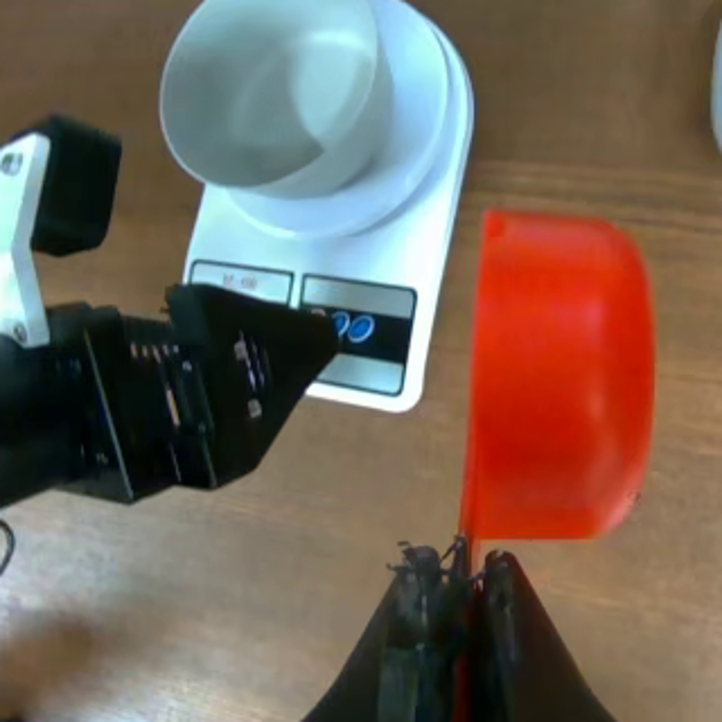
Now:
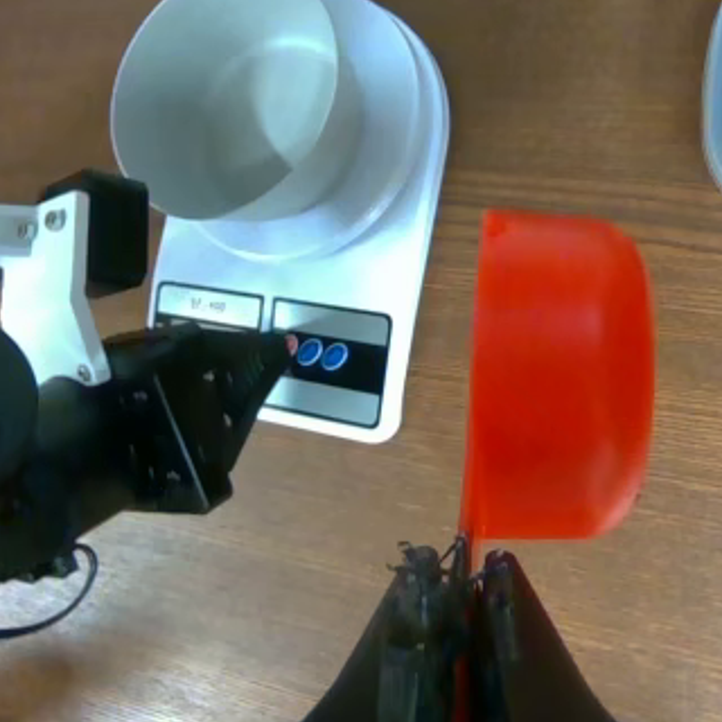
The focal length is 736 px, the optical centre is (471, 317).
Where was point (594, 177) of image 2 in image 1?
[608, 165]
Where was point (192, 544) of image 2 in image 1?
[213, 512]
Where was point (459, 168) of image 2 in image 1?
[482, 158]
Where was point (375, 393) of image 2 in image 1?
[399, 363]
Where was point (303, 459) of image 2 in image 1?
[326, 429]
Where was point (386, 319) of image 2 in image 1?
[412, 293]
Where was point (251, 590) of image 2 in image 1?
[272, 556]
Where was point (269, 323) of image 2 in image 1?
[299, 299]
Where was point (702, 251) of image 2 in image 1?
[709, 233]
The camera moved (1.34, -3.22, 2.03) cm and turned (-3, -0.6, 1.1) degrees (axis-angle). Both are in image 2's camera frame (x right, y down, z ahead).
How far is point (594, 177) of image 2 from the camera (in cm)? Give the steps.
Match in image 1: (608, 165)
Lens distortion: small
Without the rotation = (608, 165) rotated by (3, 0.6, -1.1) degrees = (614, 121)
Disparity in y = 121 - 177 = -56 px
Pixels from centre = 121 - 317 = -196 px
Depth = (focal length * move down - pixels from centre * move ahead) / disparity = (736 * (-3.22) - (-196) * 2.03) / (-56) = (-2369.92 - (-397.88)) / (-56) = -1972.04 / (-56) = 35.2 cm
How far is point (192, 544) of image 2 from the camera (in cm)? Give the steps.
Match in image 1: (213, 512)
Lens distortion: small
Without the rotation = (213, 512) rotated by (3, 0.6, -1.1) degrees = (228, 475)
Disparity in y = 475 - 544 = -69 px
Pixels from centre = 475 - 317 = 158 px
Depth = (focal length * move down - pixels from centre * move ahead) / disparity = (736 * (-3.22) - 158 * 2.03) / (-69) = (-2369.92 - 320.74) / (-69) = -2690.66 / (-69) = 39.0 cm
